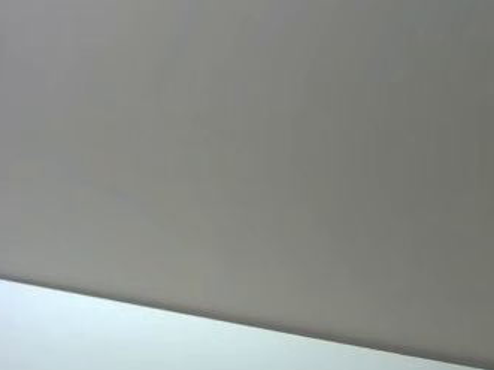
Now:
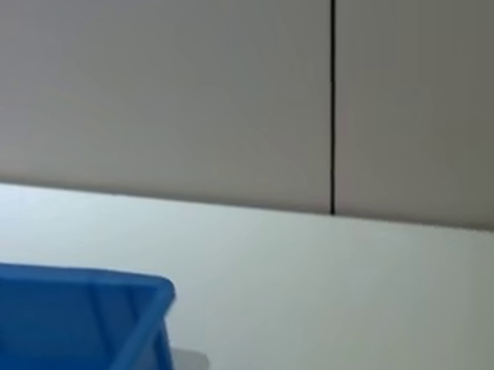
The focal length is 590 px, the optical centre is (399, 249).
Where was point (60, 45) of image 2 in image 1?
[279, 205]
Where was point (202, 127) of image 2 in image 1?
[391, 281]
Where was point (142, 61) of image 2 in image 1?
[346, 221]
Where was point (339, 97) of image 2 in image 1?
out of view
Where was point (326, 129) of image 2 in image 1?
out of view
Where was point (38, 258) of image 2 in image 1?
out of view
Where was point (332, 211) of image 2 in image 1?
out of view
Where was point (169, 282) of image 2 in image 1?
out of view
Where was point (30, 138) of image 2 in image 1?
[239, 280]
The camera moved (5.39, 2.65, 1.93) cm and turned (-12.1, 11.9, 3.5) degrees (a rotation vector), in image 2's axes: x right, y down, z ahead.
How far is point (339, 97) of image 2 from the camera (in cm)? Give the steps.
Match in image 1: out of view, so can't triangulate
Depth by eye ≈ 51.7 cm
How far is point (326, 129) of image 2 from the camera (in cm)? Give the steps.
Match in image 1: out of view, so can't triangulate
Depth by eye ≈ 53.4 cm
